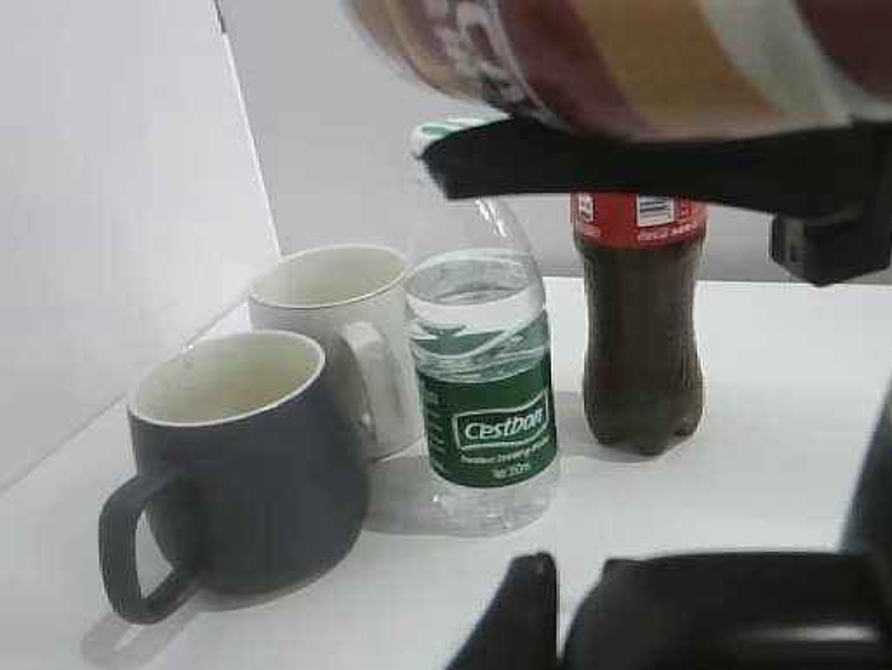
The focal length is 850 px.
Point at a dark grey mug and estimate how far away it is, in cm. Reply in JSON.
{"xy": [237, 470], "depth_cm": 32.9}
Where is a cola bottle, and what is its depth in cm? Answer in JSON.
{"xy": [640, 321], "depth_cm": 39.9}
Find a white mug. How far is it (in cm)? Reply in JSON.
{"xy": [339, 331], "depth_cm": 40.6}
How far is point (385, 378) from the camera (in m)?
0.405
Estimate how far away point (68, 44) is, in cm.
48.3
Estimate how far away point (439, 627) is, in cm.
33.8
